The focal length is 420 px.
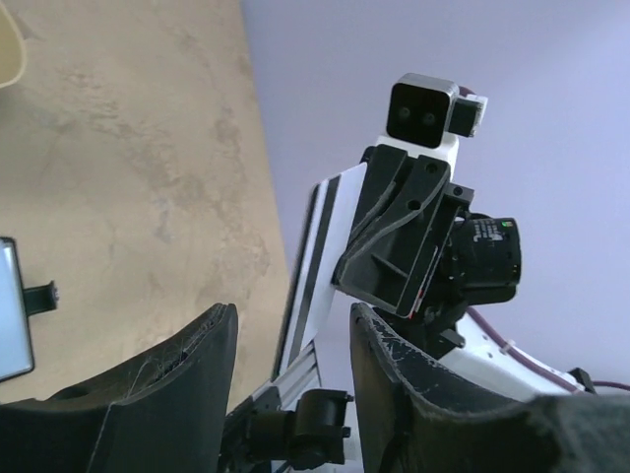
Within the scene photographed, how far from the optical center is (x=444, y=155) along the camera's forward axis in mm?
293

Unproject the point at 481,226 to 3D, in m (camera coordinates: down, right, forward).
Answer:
(-0.008, 0.132, 0.335)

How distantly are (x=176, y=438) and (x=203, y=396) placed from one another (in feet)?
0.059

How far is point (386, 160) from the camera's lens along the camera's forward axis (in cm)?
27.4

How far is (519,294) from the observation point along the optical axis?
29.14 inches

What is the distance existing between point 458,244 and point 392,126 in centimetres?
10.7

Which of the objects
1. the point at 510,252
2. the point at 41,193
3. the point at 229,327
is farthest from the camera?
the point at 41,193

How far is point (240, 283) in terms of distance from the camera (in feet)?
2.129

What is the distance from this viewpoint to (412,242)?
0.262 m

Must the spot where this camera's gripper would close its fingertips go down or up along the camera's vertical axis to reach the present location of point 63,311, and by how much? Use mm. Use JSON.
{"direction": "down", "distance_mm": 38}

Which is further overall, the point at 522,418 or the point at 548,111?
the point at 548,111

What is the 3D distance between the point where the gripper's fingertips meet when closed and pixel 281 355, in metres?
0.027

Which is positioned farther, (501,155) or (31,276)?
(501,155)

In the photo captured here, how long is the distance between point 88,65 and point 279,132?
44.5 centimetres

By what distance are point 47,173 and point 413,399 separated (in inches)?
15.61

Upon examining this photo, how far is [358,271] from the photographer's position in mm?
215

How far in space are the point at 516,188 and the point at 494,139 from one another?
0.092 m

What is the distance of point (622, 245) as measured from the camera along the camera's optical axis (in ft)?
2.259

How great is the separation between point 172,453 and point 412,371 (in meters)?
0.048

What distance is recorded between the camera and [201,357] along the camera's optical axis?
9.6 cm

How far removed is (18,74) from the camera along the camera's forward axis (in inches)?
12.45

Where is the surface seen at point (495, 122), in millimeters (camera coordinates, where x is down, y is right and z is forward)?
(-195, 310, 725)

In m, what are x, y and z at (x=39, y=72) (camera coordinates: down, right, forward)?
(-0.147, -0.247, 0.376)

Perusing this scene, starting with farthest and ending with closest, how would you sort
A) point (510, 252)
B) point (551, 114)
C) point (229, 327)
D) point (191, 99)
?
1. point (551, 114)
2. point (191, 99)
3. point (510, 252)
4. point (229, 327)

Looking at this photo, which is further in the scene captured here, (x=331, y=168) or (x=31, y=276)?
(x=331, y=168)

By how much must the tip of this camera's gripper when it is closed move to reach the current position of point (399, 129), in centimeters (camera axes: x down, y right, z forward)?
(-10.2, 6.8, 15.4)

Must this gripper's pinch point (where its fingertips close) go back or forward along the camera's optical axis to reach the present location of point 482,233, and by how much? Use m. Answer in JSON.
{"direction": "forward", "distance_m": 0.184}
